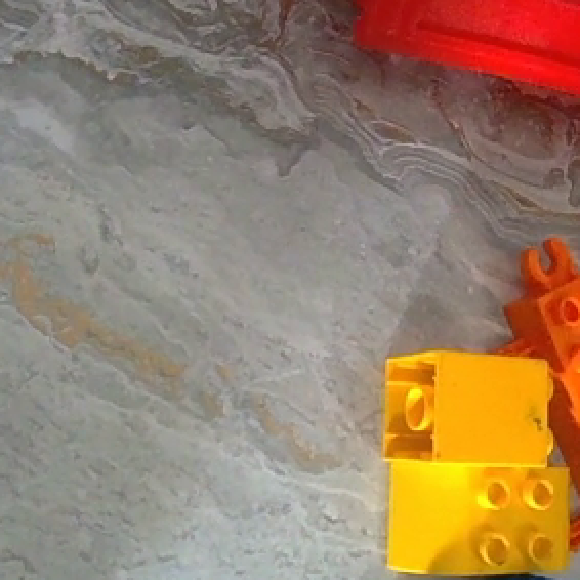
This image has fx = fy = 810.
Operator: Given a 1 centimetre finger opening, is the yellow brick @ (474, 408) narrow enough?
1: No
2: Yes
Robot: 1
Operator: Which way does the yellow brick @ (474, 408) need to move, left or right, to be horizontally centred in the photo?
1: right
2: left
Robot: 2
